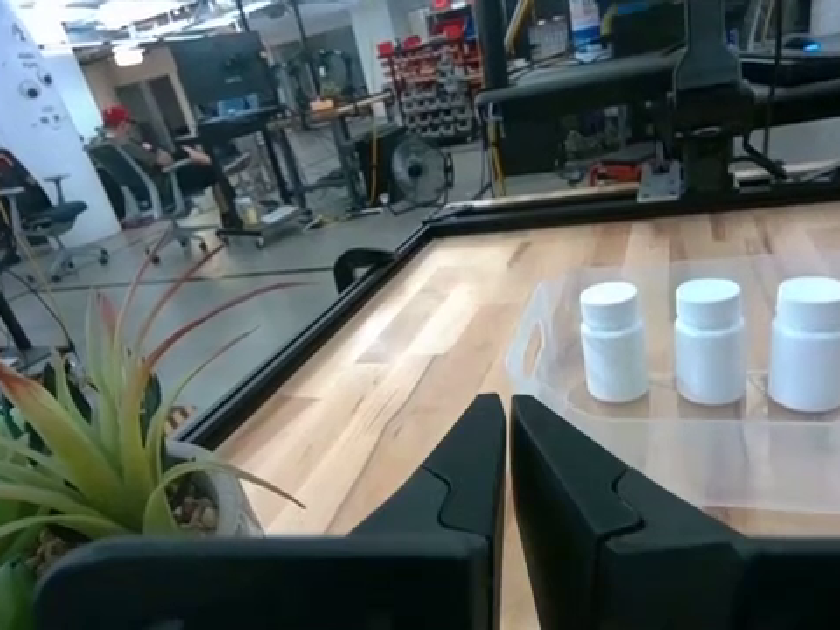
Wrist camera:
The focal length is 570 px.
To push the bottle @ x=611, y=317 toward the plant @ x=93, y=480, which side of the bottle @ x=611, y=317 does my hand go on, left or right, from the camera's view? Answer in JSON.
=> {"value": "right"}
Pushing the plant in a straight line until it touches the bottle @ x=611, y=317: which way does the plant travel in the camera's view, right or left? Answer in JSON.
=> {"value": "right"}
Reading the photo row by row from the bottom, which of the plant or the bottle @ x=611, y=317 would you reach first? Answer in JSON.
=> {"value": "the plant"}
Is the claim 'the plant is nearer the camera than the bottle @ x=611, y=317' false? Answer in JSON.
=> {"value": "no"}
